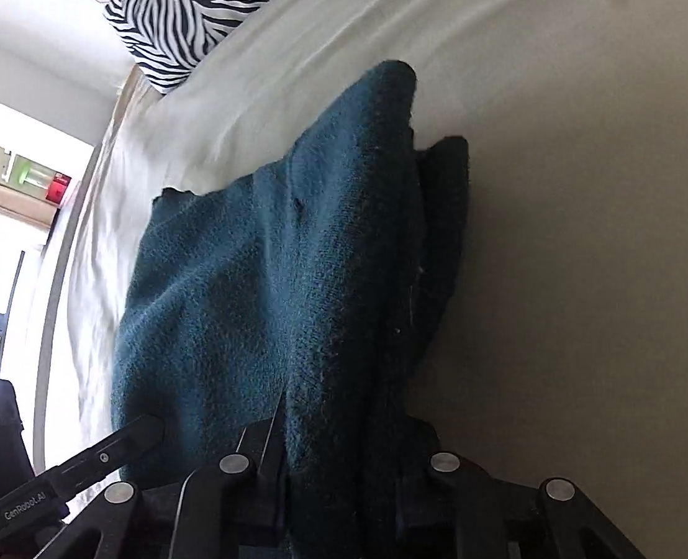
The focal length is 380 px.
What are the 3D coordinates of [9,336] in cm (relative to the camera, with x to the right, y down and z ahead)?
(-225.7, 36.7, 182.1)

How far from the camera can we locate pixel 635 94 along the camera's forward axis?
0.361ft

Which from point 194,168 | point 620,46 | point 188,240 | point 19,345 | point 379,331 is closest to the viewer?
point 379,331

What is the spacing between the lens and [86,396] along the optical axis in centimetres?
36.9

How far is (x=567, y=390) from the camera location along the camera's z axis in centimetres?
10.4

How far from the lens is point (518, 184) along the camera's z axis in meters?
0.14

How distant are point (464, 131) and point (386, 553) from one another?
16.5 centimetres

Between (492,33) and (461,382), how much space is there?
0.18 m

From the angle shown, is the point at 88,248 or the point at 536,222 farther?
the point at 88,248

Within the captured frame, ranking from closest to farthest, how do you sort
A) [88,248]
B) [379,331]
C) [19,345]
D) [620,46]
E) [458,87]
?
[379,331] < [620,46] < [458,87] < [88,248] < [19,345]

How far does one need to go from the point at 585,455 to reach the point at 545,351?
38 mm

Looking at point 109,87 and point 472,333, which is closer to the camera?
point 472,333

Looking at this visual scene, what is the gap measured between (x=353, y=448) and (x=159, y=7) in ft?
2.54

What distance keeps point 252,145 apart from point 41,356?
1573 mm

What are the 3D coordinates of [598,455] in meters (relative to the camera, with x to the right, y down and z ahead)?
(0.080, 0.054, 0.090)

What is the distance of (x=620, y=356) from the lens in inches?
3.79

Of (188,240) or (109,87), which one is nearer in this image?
(188,240)

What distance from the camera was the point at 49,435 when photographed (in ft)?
1.55

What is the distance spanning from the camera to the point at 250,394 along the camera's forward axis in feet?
0.52

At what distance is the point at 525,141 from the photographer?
5.53 inches

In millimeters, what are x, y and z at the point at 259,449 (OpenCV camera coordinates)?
(-20, 40, 83)

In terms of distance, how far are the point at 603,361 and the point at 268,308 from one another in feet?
0.45

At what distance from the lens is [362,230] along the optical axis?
0.304 feet
